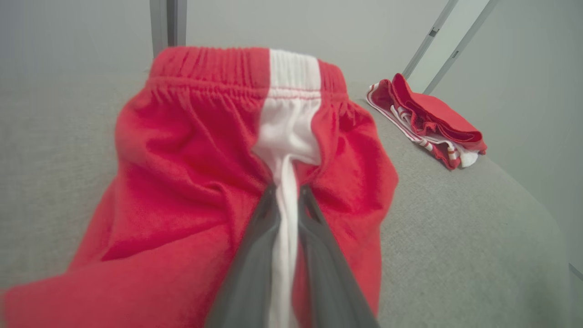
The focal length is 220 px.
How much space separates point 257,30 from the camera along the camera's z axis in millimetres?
547

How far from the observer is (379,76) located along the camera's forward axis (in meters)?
0.94

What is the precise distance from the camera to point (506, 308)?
16.8 cm

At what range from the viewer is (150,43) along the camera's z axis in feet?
1.47

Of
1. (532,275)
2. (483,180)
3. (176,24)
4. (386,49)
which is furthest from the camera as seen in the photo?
(386,49)

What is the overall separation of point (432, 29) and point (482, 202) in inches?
36.89

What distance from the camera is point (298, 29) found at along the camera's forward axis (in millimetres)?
602

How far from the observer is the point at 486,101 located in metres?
0.87

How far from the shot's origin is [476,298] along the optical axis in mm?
167

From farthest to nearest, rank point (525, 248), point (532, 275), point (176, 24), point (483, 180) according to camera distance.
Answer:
point (176, 24) → point (483, 180) → point (525, 248) → point (532, 275)

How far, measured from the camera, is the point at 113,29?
0.40m

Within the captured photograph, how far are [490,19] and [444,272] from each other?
43.84 inches

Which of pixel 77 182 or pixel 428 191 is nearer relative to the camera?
pixel 77 182

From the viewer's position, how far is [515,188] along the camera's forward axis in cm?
33.9

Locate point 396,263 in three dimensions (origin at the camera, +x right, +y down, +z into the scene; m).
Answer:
(0.074, 0.063, 0.157)

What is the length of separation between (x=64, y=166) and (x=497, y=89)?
121.9 centimetres

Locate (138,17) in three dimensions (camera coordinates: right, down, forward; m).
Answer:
(-0.292, -0.300, 0.407)

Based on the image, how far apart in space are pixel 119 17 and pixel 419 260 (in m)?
0.59

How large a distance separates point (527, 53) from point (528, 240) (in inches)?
35.65

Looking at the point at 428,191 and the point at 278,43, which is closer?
the point at 428,191

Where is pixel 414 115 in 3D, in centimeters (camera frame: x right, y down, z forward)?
(17.3, -8.4, 31.3)

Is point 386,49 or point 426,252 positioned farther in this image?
point 386,49

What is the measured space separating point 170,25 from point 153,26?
0.108ft
